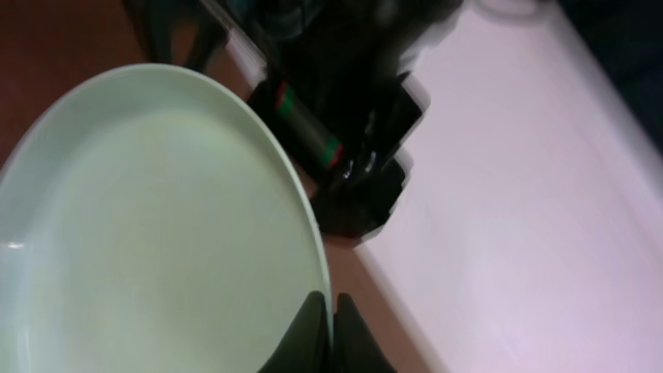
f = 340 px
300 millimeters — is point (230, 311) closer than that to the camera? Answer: Yep
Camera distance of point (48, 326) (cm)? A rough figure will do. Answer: Close to 15 centimeters.
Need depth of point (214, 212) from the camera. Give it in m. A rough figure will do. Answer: Around 0.11 meters.
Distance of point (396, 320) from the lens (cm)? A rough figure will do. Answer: About 56 centimeters.
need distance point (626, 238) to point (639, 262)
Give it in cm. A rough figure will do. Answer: About 4 centimeters apart.
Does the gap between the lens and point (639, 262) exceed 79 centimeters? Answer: Nope
